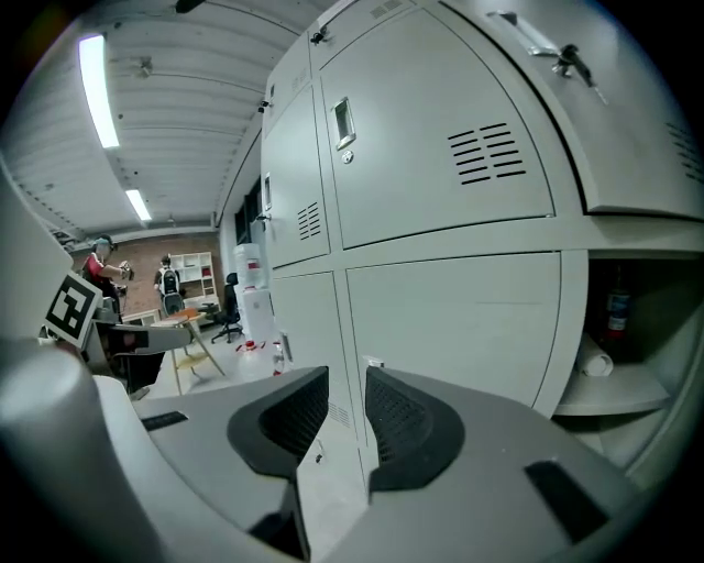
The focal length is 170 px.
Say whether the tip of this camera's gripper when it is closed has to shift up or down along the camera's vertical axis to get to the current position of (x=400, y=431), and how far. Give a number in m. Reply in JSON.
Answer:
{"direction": "down", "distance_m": 0.022}

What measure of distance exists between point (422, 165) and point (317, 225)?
197 mm

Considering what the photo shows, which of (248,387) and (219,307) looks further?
(219,307)

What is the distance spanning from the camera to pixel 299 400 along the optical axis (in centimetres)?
7.5

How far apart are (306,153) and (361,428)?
1.982 feet

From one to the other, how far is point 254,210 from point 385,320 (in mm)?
3308

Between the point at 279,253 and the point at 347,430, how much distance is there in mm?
486

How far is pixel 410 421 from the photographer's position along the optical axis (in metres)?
0.06

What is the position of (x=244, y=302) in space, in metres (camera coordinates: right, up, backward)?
(-0.975, -0.156, -1.390)

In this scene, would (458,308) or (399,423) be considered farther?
(458,308)

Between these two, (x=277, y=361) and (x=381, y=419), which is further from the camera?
(x=277, y=361)

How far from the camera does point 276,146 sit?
35.2 cm

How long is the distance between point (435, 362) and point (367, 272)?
14.9cm

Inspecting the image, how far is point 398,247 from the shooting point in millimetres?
195

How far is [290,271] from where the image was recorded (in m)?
0.38

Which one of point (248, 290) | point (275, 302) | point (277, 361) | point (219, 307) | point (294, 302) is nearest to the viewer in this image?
point (294, 302)

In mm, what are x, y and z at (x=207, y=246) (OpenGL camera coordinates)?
(-3451, 955, -3243)

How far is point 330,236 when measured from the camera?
0.27 meters

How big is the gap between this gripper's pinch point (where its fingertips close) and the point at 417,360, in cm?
14.1

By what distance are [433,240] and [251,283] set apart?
66.46 inches

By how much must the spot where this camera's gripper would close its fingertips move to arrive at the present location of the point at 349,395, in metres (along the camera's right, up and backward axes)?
(0.006, -0.176, -0.204)

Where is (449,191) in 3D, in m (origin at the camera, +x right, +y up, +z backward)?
(0.104, 0.098, -0.143)

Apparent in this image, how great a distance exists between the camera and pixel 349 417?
0.33 metres

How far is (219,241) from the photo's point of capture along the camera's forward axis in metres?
3.43

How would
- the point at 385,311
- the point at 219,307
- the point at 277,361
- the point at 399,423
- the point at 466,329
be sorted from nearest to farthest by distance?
the point at 399,423 < the point at 466,329 < the point at 385,311 < the point at 277,361 < the point at 219,307

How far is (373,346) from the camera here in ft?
0.81

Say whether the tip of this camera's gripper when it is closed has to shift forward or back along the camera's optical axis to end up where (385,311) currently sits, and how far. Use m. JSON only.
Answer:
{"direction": "forward", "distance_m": 0.117}
